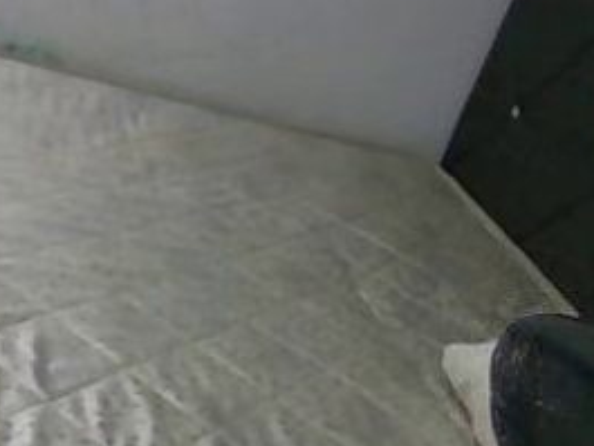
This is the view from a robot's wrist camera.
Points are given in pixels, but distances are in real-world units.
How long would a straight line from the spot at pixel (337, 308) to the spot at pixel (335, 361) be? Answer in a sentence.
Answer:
As the crow flies, the spot at pixel (337, 308) to the spot at pixel (335, 361) is 0.11 metres.
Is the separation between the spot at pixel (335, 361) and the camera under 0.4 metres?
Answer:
No
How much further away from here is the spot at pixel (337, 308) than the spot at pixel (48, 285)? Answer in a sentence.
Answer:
Along the optical axis, the spot at pixel (337, 308) is offset behind the spot at pixel (48, 285) by 0.18 metres.
